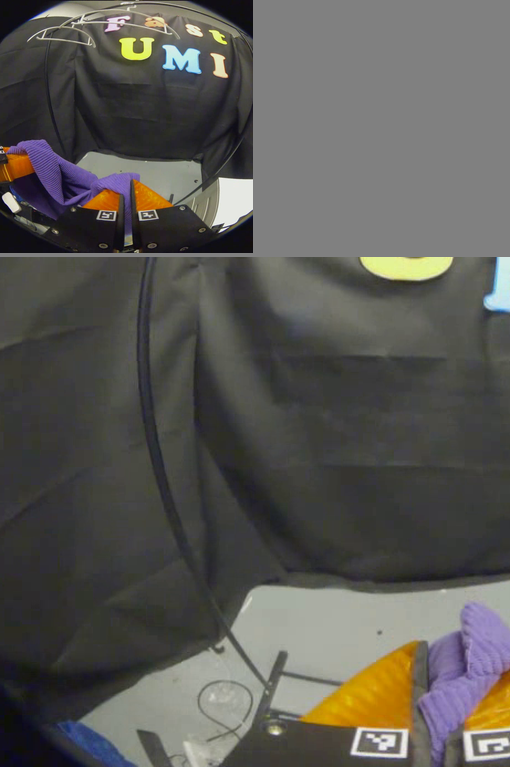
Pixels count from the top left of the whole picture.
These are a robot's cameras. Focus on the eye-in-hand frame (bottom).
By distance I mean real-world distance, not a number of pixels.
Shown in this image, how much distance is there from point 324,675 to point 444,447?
0.796 metres

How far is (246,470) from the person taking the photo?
105.4 centimetres

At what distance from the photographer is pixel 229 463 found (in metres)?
1.063

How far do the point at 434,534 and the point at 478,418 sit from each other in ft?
1.366

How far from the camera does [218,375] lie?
3.079 ft

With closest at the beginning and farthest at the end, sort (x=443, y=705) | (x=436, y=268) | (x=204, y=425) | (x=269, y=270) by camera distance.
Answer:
(x=443, y=705) < (x=436, y=268) < (x=269, y=270) < (x=204, y=425)

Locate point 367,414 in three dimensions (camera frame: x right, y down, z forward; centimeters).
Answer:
(26.9, -27.5, 81.6)

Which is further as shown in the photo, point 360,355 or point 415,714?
point 360,355

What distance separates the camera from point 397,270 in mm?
633

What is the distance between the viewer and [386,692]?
93 mm

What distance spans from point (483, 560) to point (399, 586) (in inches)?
12.08

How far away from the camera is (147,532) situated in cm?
80.2

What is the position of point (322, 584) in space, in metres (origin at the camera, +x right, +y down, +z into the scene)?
(0.219, 0.288, 1.208)

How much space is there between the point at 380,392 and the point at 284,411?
25.9 centimetres

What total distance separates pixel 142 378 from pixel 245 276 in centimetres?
59.9

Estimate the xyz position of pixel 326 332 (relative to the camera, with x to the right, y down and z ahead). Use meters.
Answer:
(0.139, -0.491, 0.756)

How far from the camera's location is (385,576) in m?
1.123

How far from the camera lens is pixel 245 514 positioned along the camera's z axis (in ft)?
3.818

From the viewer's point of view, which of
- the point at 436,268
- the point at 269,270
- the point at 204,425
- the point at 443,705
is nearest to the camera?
the point at 443,705

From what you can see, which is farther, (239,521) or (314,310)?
(239,521)

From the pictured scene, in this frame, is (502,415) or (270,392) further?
(270,392)

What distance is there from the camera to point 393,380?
74.5 cm

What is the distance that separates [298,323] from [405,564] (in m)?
0.886
